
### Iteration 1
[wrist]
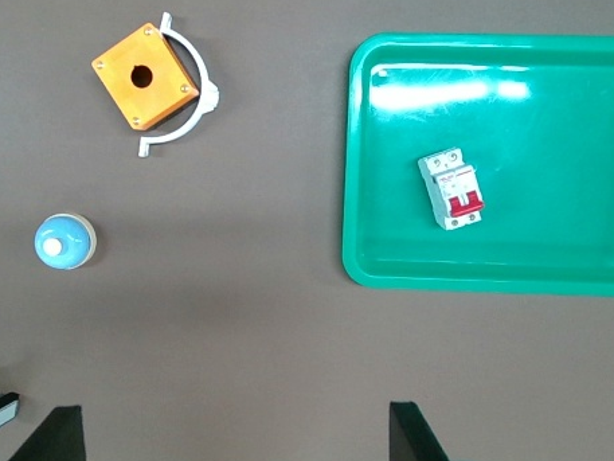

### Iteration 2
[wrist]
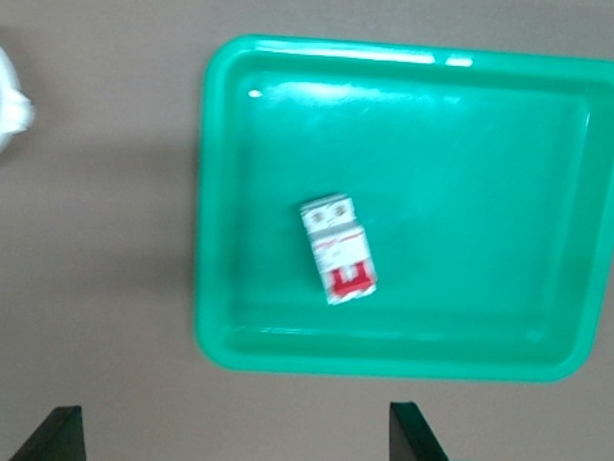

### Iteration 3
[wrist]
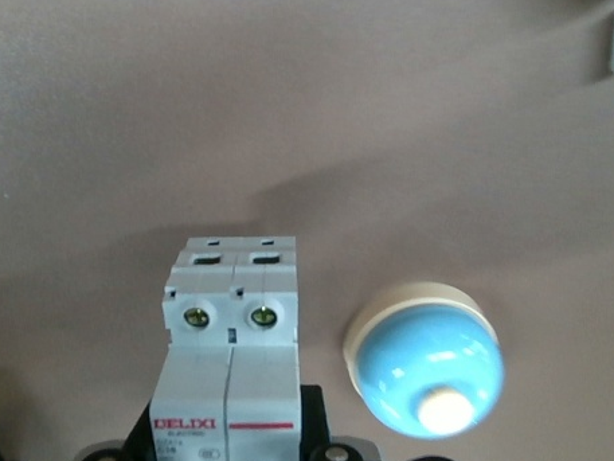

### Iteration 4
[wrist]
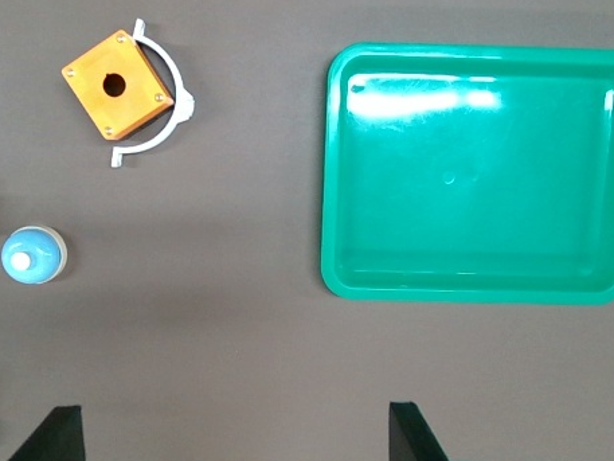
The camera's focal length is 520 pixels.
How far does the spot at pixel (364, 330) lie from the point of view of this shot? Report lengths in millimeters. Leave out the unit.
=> 592
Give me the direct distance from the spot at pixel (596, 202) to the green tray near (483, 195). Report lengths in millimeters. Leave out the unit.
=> 124
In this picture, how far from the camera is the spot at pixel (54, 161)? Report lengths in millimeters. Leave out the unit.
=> 541
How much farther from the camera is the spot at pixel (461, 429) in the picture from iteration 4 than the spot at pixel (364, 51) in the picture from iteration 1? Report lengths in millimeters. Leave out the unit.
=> 93
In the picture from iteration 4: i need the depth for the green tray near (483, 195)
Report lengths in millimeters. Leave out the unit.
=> 574
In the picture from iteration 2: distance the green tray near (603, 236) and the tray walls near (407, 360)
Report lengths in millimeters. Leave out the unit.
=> 185
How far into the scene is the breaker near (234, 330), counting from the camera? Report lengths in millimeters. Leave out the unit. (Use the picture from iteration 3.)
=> 141
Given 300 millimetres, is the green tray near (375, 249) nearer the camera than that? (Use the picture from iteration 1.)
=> No
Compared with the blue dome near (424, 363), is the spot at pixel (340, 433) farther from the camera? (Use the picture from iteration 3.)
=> Yes
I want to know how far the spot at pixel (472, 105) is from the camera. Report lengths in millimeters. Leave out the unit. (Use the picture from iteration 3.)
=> 195
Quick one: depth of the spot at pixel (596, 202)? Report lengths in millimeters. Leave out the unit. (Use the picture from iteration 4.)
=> 583
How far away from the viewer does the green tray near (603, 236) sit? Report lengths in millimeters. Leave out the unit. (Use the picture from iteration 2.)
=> 427
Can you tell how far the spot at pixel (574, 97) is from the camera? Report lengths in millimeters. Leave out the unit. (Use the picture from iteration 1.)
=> 560
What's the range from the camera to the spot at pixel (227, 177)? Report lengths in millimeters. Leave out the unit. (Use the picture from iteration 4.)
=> 555
